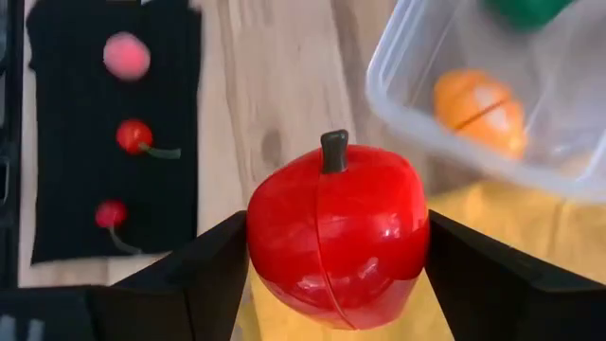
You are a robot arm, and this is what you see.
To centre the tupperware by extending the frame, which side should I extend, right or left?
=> Right.
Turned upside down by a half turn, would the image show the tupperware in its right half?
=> No.
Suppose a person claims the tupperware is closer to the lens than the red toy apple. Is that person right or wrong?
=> Wrong.
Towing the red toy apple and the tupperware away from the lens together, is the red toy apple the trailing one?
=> Yes.
